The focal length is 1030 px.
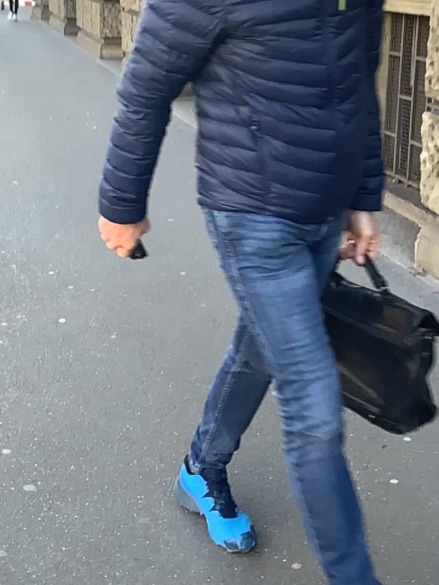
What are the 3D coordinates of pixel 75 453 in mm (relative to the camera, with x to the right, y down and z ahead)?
(-422, 468, 3048)

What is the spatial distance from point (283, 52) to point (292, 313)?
1.75ft

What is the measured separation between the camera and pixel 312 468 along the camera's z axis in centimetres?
218

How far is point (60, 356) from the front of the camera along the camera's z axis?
3.72m

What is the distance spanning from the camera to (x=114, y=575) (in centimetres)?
250

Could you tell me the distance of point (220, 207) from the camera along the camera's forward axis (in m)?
2.10

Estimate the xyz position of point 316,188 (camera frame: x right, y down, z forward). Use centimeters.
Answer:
(21, -22, 217)

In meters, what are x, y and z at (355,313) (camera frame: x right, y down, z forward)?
(0.32, 0.05, 2.46)

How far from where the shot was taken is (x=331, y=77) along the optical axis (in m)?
2.12

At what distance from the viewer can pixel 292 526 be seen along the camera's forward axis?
2699 mm

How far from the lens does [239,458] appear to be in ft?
10.0

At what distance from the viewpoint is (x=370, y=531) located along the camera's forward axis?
2.73 m

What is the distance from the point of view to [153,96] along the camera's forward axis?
6.86ft
